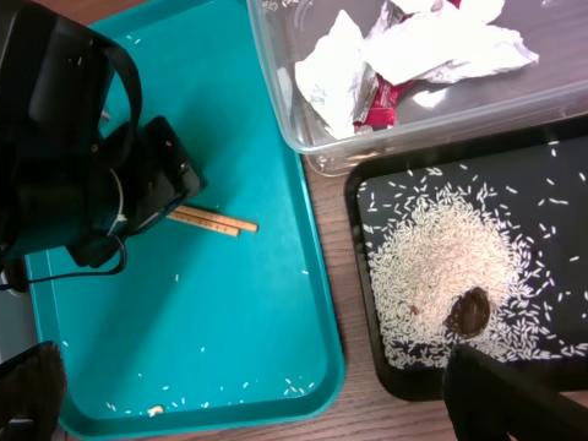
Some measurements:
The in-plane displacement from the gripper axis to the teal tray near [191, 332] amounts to 60mm to the left and 188mm down.
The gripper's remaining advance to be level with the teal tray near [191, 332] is 231mm.
